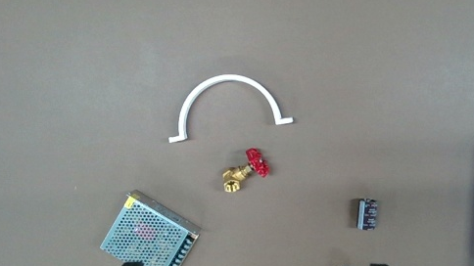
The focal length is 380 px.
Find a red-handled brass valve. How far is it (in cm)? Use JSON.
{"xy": [234, 176], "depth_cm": 60.0}
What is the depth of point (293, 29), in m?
0.614
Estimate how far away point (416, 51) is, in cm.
62.0
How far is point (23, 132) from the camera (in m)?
0.620
